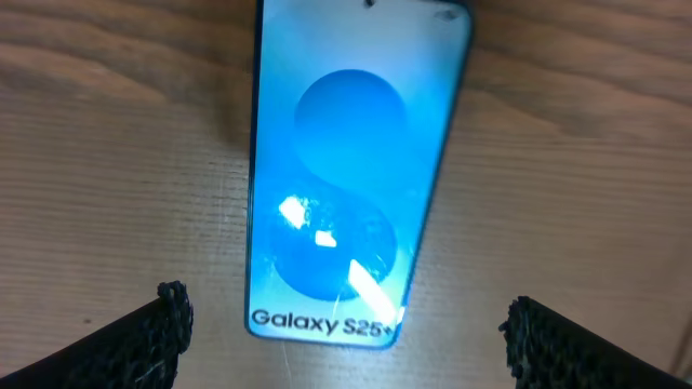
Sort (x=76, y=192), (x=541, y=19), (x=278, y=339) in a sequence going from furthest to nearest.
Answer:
(x=278, y=339) → (x=76, y=192) → (x=541, y=19)

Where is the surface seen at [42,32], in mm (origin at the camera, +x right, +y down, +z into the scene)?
(-111, -59, 126)

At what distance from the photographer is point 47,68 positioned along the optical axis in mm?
130

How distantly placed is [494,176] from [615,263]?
0.269 feet

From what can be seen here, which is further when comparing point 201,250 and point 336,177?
point 201,250

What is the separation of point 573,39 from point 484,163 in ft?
0.184

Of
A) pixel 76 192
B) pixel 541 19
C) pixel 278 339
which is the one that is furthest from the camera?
pixel 278 339

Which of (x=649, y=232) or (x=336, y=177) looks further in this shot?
(x=649, y=232)

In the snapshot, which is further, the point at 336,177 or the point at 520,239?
the point at 520,239

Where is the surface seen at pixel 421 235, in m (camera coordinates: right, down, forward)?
(0.031, 0.017, 0.153)

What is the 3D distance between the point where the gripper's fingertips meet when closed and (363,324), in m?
0.079

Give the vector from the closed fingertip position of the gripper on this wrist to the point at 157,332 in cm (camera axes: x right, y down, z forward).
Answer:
(-4.7, 0.0, -0.9)

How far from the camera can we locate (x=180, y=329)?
0.099 m

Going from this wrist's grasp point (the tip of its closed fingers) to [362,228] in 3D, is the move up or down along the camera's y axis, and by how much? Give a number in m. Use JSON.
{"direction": "up", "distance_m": 0.020}

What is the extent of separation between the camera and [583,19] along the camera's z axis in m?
0.129

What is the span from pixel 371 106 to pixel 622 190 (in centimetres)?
12.2

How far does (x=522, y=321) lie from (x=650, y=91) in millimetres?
117

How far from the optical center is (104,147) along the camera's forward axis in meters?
0.142

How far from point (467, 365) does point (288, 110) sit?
0.167 meters

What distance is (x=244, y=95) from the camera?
0.446ft

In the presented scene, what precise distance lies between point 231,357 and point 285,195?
104mm

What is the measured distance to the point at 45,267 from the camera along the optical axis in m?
0.162

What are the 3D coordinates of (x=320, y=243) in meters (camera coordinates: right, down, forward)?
(-0.012, 0.021, 0.151)

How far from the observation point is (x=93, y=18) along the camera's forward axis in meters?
0.125

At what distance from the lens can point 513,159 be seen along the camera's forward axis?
14.9cm

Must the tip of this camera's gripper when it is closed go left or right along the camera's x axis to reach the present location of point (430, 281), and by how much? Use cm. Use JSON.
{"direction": "right", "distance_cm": 4.1}

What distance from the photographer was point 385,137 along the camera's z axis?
134mm
